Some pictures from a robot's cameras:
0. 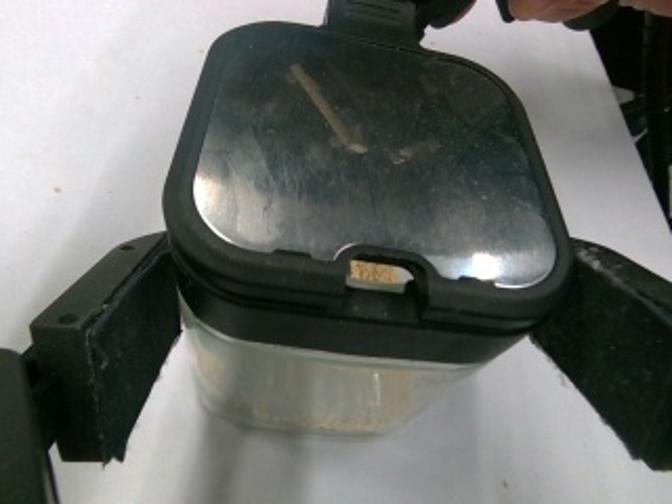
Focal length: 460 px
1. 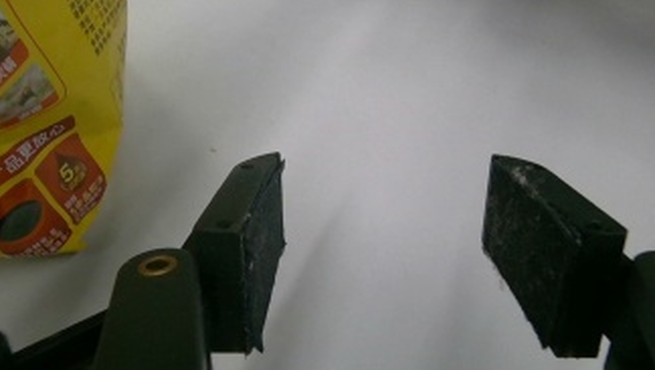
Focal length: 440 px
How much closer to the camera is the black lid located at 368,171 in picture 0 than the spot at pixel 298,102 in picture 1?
11.4cm
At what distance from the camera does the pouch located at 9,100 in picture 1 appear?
9.5cm
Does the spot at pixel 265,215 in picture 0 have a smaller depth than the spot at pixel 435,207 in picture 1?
yes
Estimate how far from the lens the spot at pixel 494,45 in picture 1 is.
23.4cm
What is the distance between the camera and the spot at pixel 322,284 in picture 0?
6.7cm
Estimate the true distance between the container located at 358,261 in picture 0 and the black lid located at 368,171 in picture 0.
1.7cm
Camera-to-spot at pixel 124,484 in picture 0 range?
12.3cm
